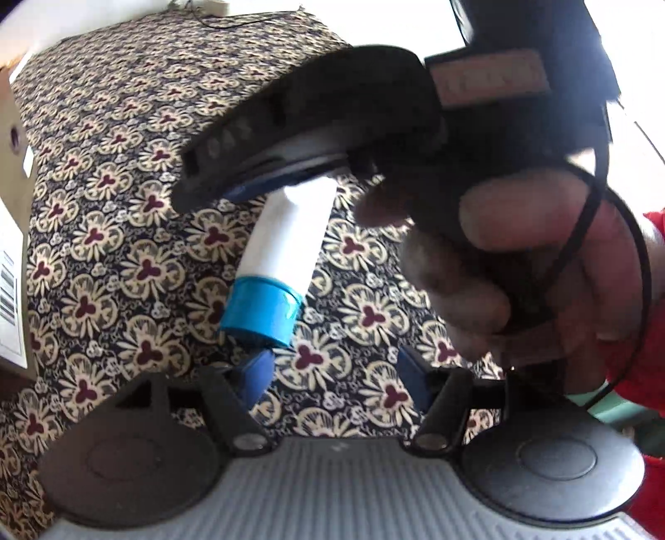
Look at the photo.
From the camera, how far is the point at (x=343, y=391)?
16.3 cm
How far does the point at (x=435, y=408) lie from the point of view of this shot?
7.4 cm
From where this photo was taken, how far away is the point at (x=141, y=182)?
18.2 cm
the depth at the point at (x=488, y=465)?
4.9 cm
What distance is the point at (x=484, y=435) from the camera at?
5.8 cm
what is distance of the point at (x=177, y=323) to the camera
15.3 cm
What is the true 3D distance from the point at (x=435, y=408) to the point at (x=141, y=182)?
22.6 cm
What's the camera depth reading for the point at (x=298, y=320)?
17.5 cm
